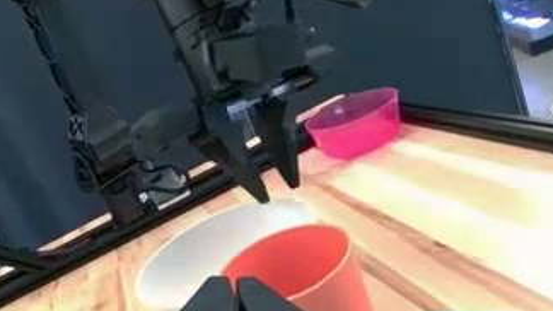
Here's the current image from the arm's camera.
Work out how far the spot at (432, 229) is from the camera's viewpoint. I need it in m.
Approximately 0.480m.

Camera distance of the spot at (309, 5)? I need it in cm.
Approximately 159.7cm.

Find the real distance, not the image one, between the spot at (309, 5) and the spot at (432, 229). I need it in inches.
Approximately 47.7in.

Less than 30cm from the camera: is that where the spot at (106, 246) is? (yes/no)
No.

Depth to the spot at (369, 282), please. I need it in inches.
Approximately 17.4in.

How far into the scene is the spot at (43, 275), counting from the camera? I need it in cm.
Approximately 71.3cm.

